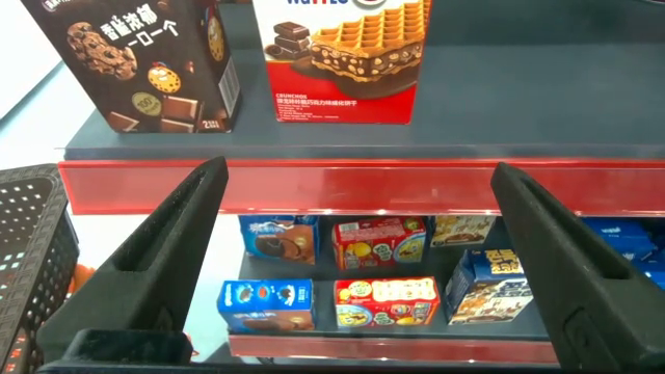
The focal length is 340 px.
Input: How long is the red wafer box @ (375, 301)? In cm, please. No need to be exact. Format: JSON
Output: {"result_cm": 14}
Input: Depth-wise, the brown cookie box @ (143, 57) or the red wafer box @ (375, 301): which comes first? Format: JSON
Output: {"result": "brown cookie box"}
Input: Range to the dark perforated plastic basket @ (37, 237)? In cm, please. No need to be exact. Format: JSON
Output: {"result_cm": 26}
